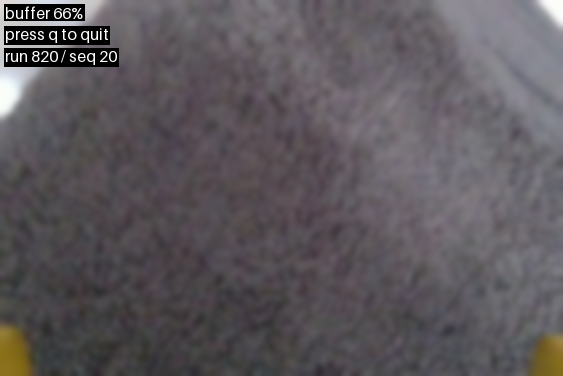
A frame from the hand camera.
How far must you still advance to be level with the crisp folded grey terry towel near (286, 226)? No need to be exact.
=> 0.05 m
